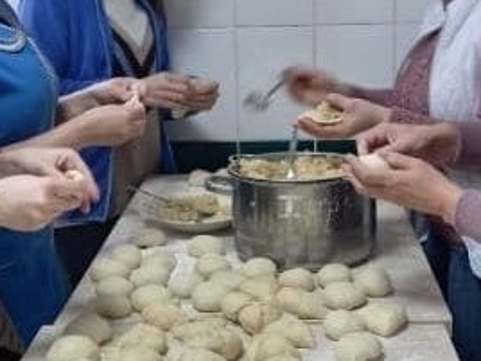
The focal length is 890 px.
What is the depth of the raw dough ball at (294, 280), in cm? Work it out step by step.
Edge pixels: (278, 275), (315, 281)
True span ≈ 6.4 cm
Span in pixels = √((315 - 278)² + (281 - 275)²) = 37 px
Distance from the camera = focal length × true span / span in pixels = 890 × 6.4 / 37 = 153.9 cm
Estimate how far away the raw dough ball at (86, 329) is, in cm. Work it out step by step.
Edge pixels: (68, 322), (112, 335)
True span ≈ 7.1 cm
Span in pixels = √((112 - 68)² + (335 - 322)²) = 46 px
Distance from the camera = focal length × true span / span in pixels = 890 × 7.1 / 46 = 137.4 cm
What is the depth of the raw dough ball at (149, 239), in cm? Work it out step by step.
Edge pixels: (132, 241), (165, 234)
True span ≈ 6.6 cm
Span in pixels = √((165 - 132)² + (241 - 234)²) = 34 px
Distance from the camera = focal length × true span / span in pixels = 890 × 6.6 / 34 = 172.8 cm
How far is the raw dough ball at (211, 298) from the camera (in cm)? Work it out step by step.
Edge pixels: (190, 295), (225, 295)
True span ≈ 5.7 cm
Span in pixels = 225 - 190 = 35 px
Distance from the camera = focal length × true span / span in pixels = 890 × 5.7 / 35 = 144.9 cm
